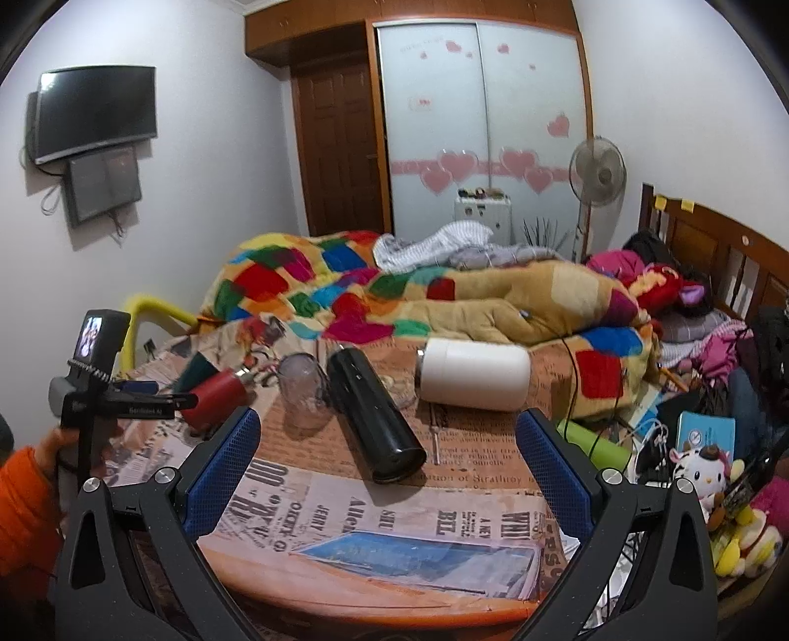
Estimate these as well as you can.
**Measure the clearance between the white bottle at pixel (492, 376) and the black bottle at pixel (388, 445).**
3.8 centimeters

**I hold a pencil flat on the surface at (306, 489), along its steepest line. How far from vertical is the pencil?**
90°

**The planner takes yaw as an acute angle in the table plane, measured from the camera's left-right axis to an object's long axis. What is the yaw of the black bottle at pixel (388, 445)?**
64°

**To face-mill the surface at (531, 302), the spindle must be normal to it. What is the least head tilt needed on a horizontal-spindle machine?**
32°

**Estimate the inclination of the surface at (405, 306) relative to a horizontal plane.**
6°

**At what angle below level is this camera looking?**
32°

